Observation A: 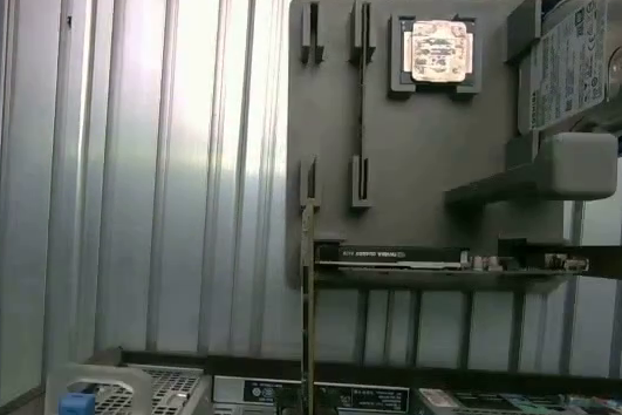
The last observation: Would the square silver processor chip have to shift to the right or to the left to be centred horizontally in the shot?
Left.
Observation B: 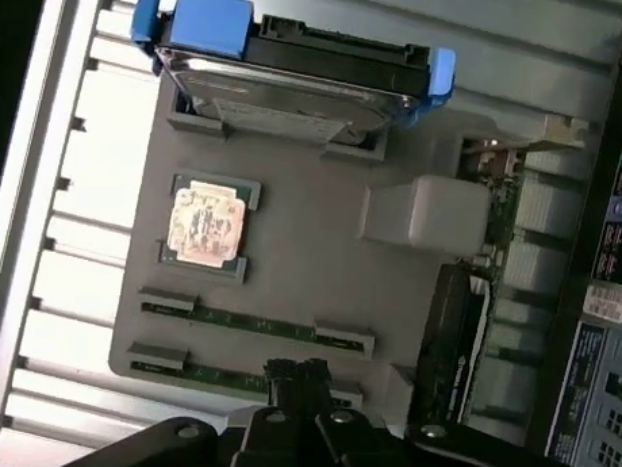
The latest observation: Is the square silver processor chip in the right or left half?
Left.
